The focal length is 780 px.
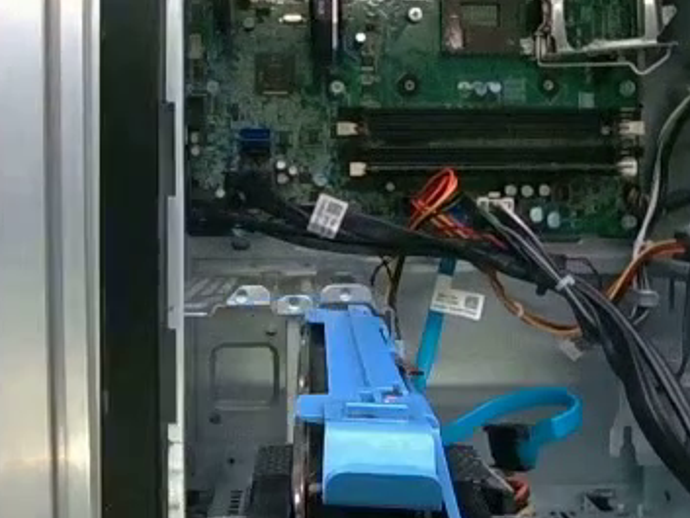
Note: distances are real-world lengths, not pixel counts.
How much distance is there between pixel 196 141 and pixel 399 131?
4.23 inches

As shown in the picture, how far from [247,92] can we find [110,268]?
18.1 centimetres

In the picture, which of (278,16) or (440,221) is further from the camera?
(278,16)

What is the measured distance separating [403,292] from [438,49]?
13.4 centimetres

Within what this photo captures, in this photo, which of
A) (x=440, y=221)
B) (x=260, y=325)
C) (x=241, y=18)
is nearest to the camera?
(x=440, y=221)

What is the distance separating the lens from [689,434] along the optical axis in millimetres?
330

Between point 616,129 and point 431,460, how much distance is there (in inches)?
12.94

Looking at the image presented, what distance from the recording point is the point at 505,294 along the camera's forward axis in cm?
41.1

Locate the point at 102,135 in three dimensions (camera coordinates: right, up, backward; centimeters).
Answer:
(-8.0, 4.1, -25.0)

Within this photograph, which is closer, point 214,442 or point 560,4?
point 560,4

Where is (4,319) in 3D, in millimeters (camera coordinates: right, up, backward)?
(-190, -34, -430)

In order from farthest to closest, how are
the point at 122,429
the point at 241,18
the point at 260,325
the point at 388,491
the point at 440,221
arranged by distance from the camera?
the point at 260,325
the point at 241,18
the point at 440,221
the point at 122,429
the point at 388,491

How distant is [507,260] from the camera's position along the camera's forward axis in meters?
0.37

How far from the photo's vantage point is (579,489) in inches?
17.77

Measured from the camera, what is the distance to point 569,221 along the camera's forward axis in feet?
1.40

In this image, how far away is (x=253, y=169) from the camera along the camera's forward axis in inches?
16.01

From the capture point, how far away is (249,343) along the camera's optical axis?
0.43 m

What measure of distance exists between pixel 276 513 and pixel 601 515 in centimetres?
35.6

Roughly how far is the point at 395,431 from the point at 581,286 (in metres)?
0.25

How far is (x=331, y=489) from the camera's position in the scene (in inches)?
4.71

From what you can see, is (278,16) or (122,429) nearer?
(122,429)

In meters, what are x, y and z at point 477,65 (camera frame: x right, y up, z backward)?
(0.072, 0.105, -0.415)

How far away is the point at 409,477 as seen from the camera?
0.12 metres
